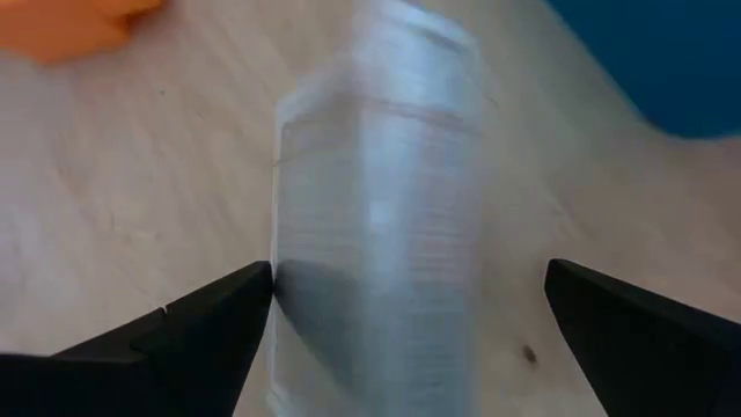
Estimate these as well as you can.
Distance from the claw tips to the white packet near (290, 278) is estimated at 1.3 inches.
